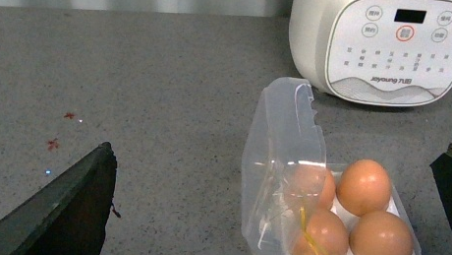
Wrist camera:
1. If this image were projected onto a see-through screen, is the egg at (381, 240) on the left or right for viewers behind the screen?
left
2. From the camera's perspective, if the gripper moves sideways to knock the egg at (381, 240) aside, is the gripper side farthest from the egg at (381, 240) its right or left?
left
